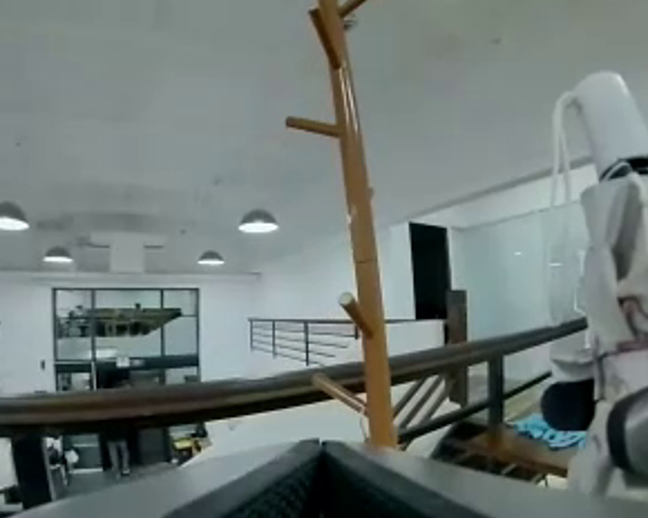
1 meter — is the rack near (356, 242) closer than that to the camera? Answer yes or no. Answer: Yes.
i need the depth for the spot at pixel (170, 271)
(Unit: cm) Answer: 665.9 centimeters.
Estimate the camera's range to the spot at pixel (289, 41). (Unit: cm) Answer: 282.4 centimeters.
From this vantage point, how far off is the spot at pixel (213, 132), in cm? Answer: 391.9 centimeters.
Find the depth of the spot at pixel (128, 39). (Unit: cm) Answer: 250.4 centimeters.
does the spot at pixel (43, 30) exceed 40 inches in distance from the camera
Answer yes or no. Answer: Yes.
